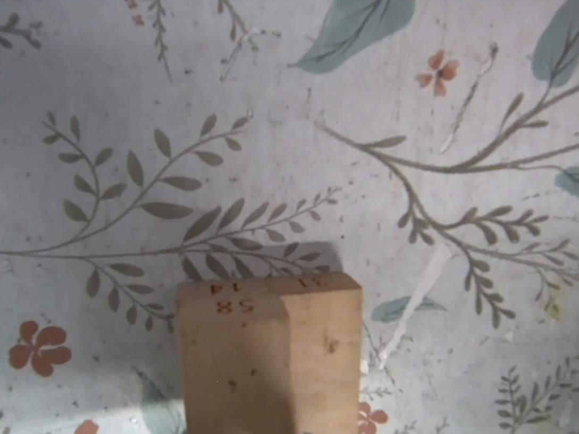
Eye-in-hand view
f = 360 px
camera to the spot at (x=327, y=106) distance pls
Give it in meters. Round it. 0.10 meters.
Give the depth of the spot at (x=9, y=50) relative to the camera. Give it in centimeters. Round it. 8 centimeters.
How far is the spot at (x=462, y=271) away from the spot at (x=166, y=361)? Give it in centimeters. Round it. 10 centimeters.
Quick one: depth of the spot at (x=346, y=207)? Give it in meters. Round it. 0.11 meters.
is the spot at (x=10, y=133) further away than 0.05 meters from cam Yep.
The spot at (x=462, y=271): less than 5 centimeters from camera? Nope.
